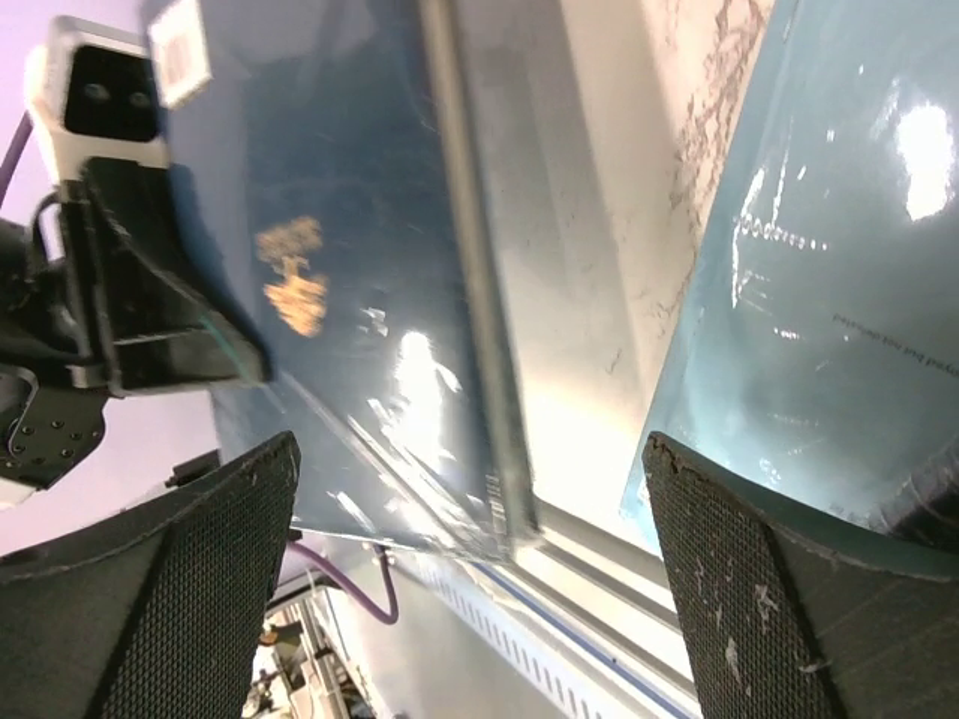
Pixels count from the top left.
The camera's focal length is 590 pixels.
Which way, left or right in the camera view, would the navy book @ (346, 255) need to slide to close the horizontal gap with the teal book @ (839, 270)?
right
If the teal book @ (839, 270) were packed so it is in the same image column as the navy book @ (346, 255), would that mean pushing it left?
yes
